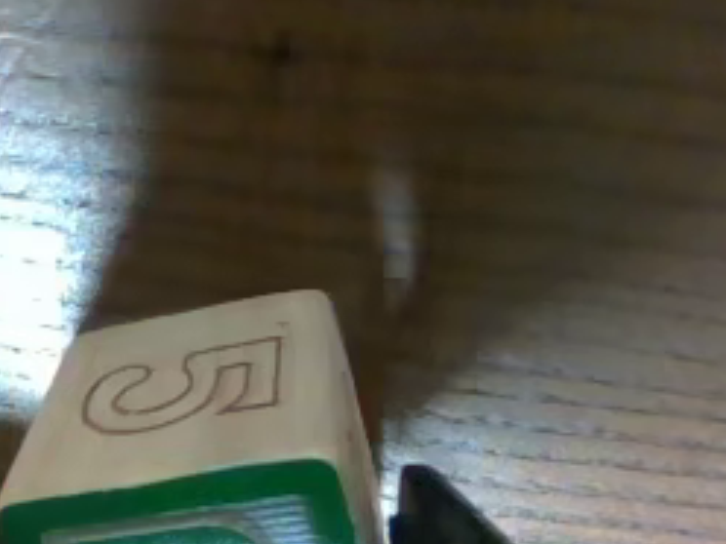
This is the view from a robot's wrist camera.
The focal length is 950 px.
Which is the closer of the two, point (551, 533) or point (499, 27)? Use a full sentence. In the comparison between point (551, 533) and point (499, 27), the closer to the camera is point (499, 27).
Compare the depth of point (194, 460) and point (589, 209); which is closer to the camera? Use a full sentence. Depth-wise, of point (194, 460) and point (589, 209), the nearer is point (194, 460).
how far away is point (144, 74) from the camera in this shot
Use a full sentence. Point (144, 74) sits 92 mm from the camera.
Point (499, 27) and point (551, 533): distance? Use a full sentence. The vector from point (499, 27) to point (551, 533) has a length of 60 mm.
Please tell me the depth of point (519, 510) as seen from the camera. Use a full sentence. Measured from the camera, point (519, 510) is 116 mm away.
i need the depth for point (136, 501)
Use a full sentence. The distance between the lens and point (136, 501) is 76 mm.
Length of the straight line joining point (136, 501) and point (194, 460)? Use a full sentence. Point (136, 501) and point (194, 460) are 6 mm apart.
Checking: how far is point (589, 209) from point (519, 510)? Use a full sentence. A string stretched from point (589, 209) to point (519, 510) would measure 37 mm.
